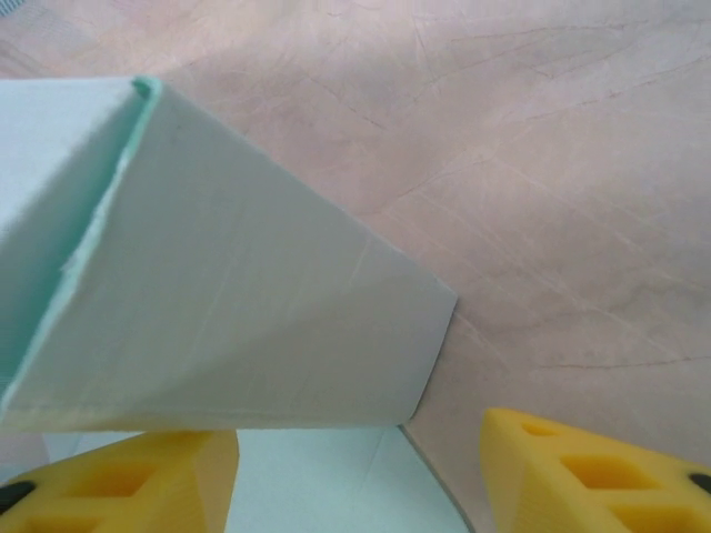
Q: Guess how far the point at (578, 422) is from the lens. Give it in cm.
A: about 10.5 cm
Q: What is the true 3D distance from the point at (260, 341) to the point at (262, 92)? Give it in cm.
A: about 17.6 cm
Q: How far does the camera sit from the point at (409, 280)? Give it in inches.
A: about 4.0 in
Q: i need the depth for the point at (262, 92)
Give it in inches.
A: about 8.4 in
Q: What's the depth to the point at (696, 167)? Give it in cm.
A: about 10.8 cm
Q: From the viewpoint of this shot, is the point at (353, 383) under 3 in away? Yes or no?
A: no
